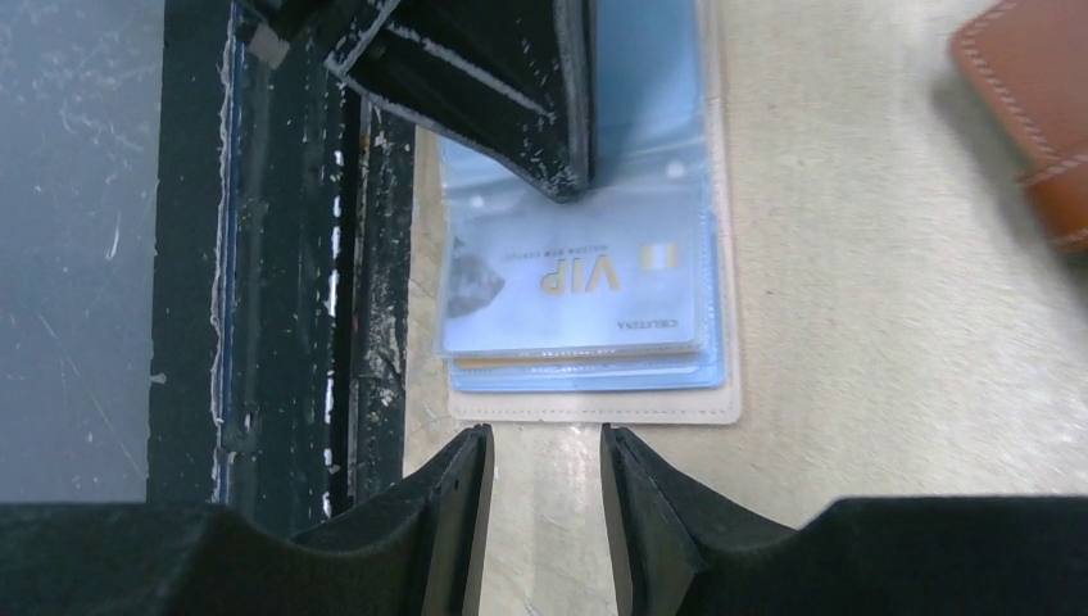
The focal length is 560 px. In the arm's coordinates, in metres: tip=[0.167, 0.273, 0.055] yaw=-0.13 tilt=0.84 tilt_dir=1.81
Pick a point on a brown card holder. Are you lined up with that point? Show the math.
Brown card holder: at (1021, 45)
Going straight down, the gripper lands at: (595, 388)
Offset right in the picture ≈ 0.109 m
Offset up in the picture ≈ 0.091 m
Picture right, in the arm's axes = (cos(yaw), sin(yaw)) = (cos(-0.13), sin(-0.13)) = (0.992, -0.130)
Picture up, in the arm's axes = (-sin(yaw), cos(yaw)) = (0.130, 0.992)
Move = offset right × picture right + offset up × picture up = 0.109 × (0.992, -0.130) + 0.091 × (0.130, 0.992) = (0.120, 0.076) m
New position = tip + move = (0.167, 0.273) + (0.120, 0.076) = (0.287, 0.349) m
Distance to move = √(0.120² + 0.076²) = 0.142 m
Lined up (within 0.02 m)? 0.142 ≥ 0.02, so no
